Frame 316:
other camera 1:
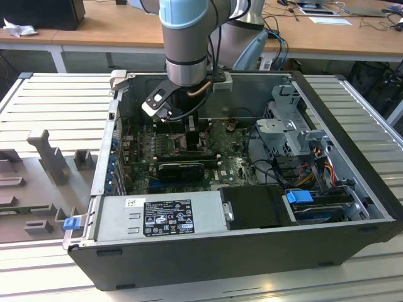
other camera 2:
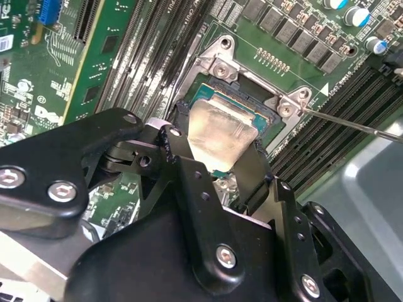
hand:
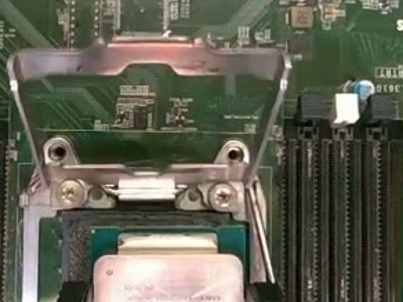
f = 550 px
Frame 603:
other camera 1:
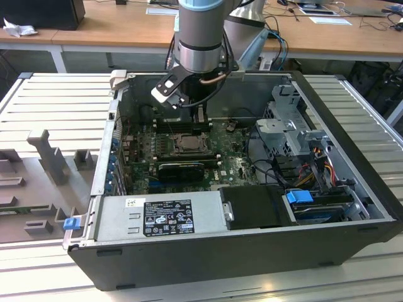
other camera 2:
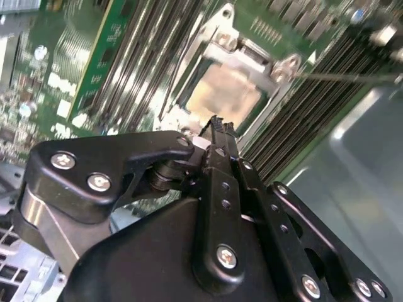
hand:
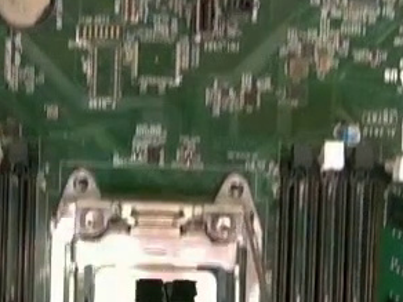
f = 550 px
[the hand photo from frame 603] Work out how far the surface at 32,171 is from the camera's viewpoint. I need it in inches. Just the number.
7.6
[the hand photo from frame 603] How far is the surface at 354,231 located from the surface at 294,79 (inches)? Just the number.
2.3
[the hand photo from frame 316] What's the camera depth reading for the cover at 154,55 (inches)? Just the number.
6.8
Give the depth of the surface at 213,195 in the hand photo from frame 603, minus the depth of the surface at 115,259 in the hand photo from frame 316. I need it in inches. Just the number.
1.7
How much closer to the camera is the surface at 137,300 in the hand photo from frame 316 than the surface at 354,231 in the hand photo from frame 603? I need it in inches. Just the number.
1.8
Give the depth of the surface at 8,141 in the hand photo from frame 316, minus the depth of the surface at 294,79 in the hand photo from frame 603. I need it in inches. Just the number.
-1.3
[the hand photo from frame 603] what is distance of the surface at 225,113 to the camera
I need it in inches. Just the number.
7.9
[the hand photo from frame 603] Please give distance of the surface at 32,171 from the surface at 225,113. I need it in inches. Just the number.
2.9
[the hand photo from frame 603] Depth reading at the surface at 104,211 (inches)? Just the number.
7.7
